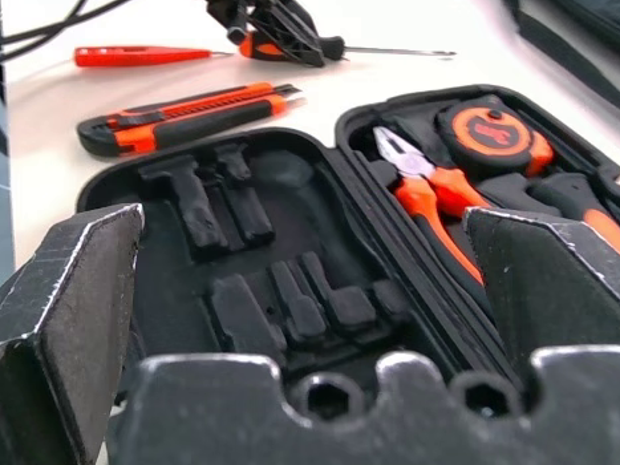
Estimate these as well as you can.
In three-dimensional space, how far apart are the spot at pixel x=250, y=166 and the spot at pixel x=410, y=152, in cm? About 9.5 cm.
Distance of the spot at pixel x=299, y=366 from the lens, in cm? About 23.2 cm.
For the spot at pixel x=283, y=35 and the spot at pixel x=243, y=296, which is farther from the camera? The spot at pixel x=283, y=35.
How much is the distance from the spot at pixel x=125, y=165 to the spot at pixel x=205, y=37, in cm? About 20.1 cm.
